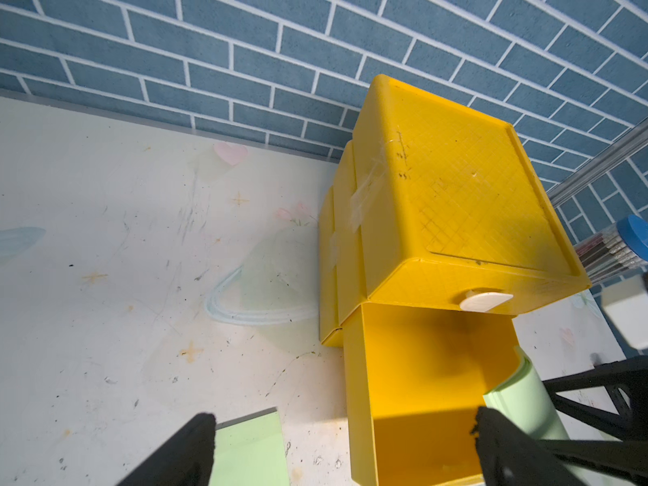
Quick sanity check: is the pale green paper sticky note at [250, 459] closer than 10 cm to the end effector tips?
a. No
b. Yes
a
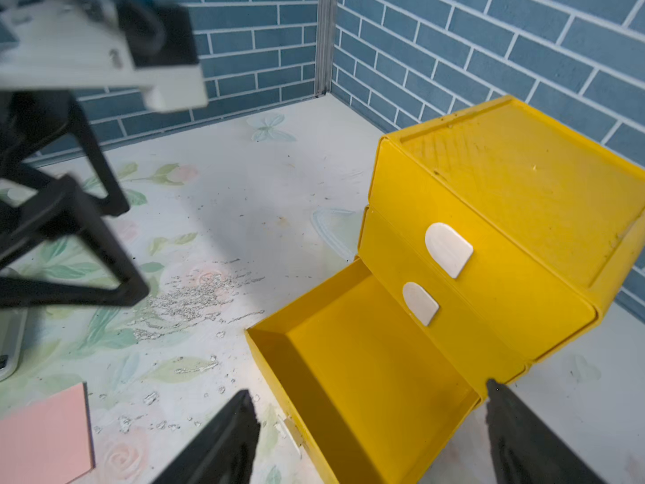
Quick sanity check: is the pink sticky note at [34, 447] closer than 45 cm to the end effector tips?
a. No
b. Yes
b
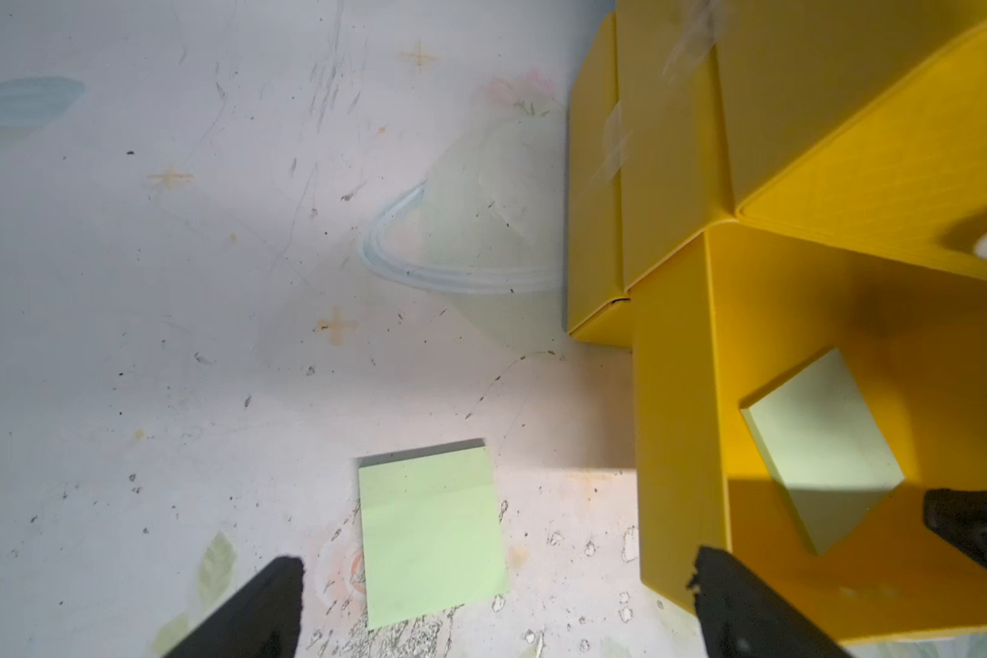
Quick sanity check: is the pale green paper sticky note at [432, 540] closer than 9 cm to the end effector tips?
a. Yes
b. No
b
